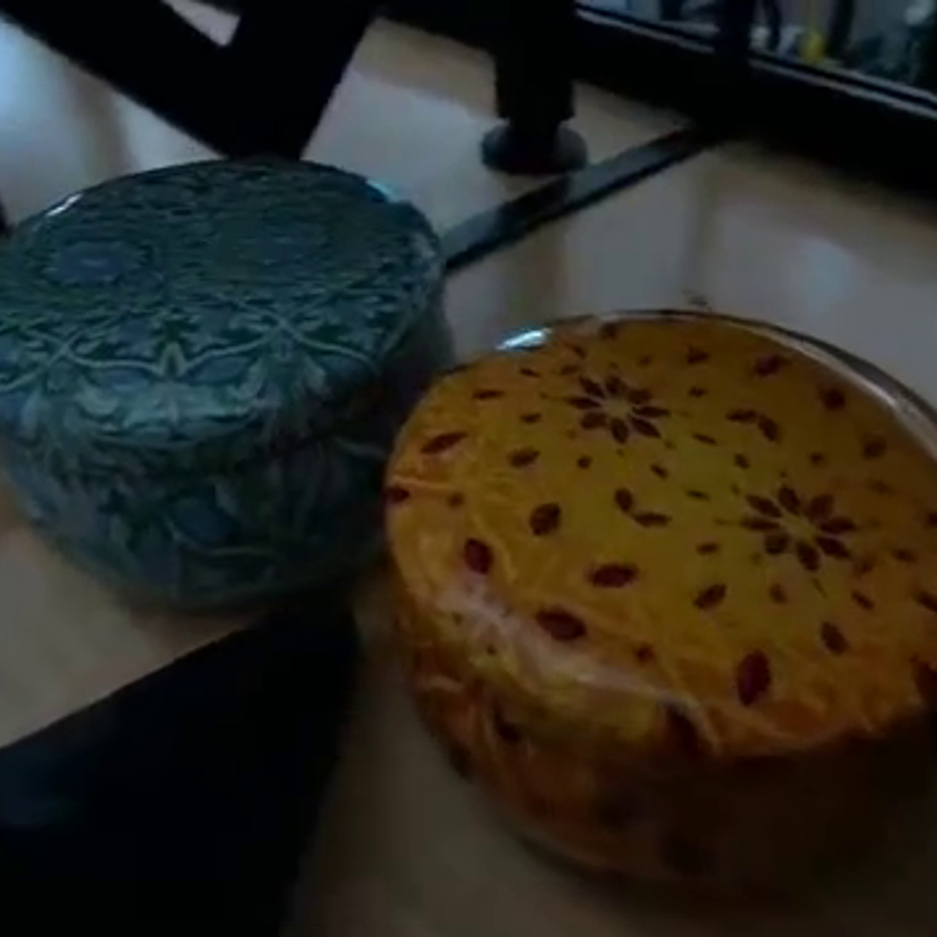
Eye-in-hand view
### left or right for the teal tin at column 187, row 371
The teal tin at column 187, row 371? left.

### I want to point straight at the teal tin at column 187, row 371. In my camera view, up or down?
Head up to aim at the teal tin at column 187, row 371.

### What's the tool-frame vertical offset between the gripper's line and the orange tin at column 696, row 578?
Move 0.019 m up.

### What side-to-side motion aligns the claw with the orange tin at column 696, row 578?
Around 0.002 m to the right.

